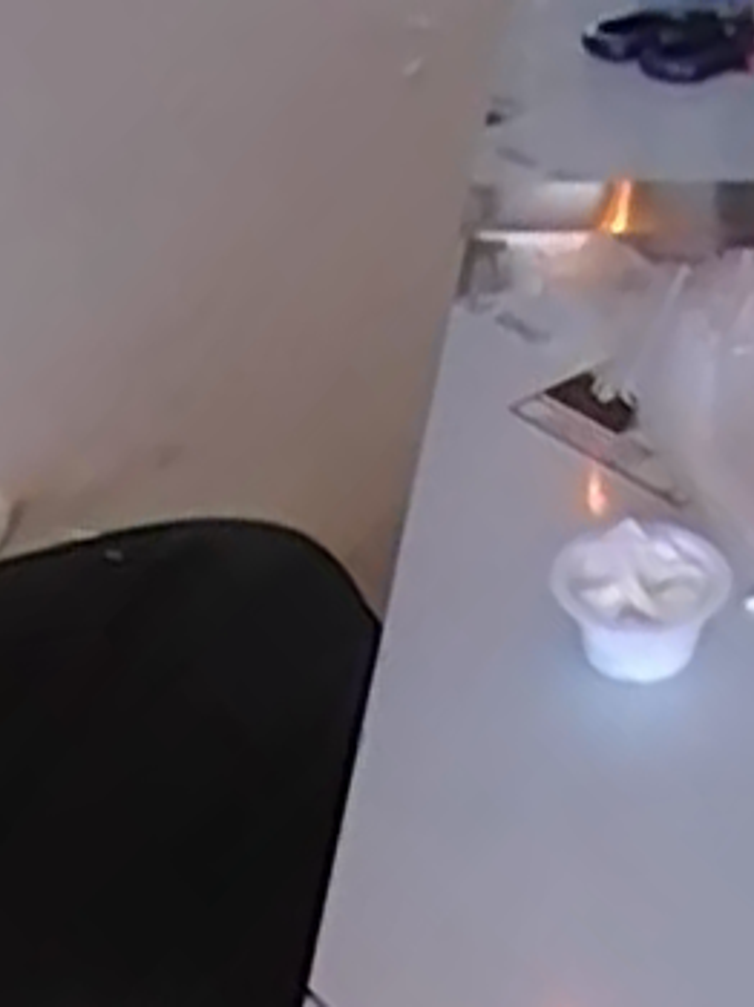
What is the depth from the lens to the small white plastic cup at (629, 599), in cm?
55.4
